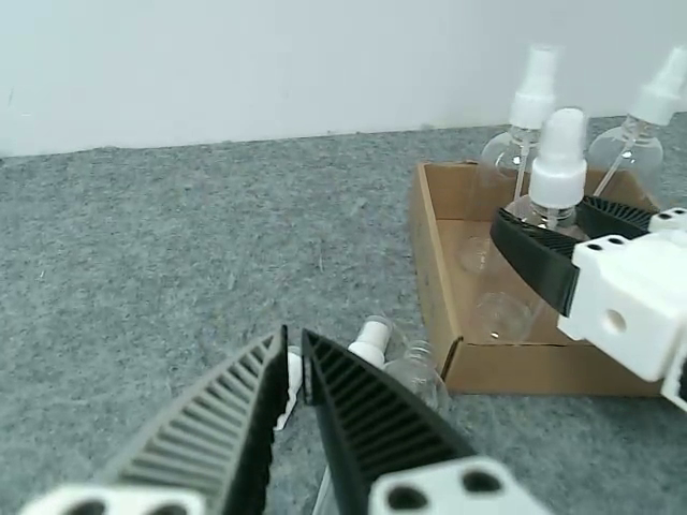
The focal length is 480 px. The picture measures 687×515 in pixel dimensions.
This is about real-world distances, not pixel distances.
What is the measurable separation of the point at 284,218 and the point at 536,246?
0.720 ft

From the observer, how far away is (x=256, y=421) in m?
0.09

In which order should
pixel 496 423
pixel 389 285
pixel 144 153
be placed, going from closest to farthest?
1. pixel 496 423
2. pixel 389 285
3. pixel 144 153

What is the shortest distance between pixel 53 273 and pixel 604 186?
0.37 m

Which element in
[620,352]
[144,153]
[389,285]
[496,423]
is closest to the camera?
[620,352]

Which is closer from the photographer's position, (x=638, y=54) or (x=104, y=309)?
(x=104, y=309)

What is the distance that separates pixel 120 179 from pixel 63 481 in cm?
25.6

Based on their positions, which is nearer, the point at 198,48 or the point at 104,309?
the point at 104,309

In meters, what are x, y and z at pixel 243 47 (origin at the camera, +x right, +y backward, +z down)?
(-0.083, -0.412, -0.179)

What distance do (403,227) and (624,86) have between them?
32.0 centimetres

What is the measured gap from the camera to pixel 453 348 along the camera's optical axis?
24.3 cm

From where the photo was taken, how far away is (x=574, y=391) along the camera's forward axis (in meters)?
0.27

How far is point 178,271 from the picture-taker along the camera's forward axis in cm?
33.7

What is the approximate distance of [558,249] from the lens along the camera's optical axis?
0.20 metres

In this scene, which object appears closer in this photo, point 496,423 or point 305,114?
point 496,423

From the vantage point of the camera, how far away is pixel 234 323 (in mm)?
305

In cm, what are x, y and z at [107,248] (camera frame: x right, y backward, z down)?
(-16.9, -35.2, -0.8)

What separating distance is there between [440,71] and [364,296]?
10.07 inches

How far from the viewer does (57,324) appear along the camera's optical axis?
302mm

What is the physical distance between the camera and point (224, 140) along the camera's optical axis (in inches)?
18.26

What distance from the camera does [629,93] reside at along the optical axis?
20.28 inches

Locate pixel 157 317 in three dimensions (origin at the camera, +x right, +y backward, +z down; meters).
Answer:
(-0.117, -0.308, 0.037)

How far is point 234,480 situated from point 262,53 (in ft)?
1.32
